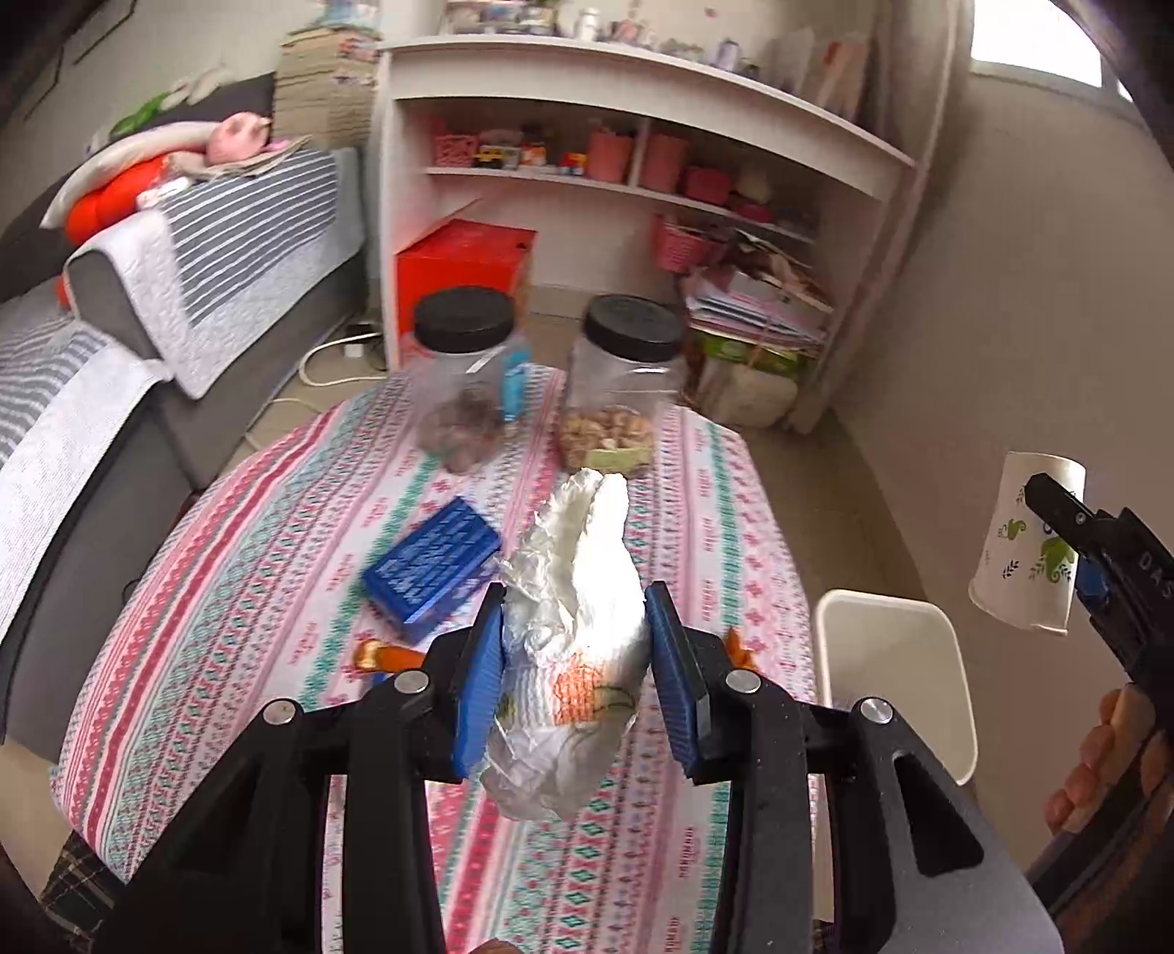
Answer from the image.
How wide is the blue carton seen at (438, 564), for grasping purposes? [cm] About 6.7 cm
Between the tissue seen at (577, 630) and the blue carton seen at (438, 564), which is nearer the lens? The tissue
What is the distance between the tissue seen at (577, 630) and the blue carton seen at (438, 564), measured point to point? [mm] About 248 mm
